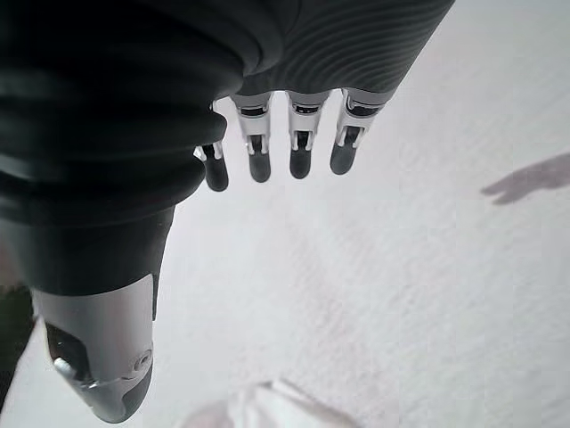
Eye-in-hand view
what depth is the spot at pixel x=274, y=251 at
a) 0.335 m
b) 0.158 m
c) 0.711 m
a)
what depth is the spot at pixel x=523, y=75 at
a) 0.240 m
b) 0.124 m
a)
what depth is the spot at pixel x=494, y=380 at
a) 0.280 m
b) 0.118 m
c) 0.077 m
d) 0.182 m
d)
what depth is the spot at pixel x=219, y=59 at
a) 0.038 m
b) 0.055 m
b)
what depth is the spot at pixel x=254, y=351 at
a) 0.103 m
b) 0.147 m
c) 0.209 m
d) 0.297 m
d)
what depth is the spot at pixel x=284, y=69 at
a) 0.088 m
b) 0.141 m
a)
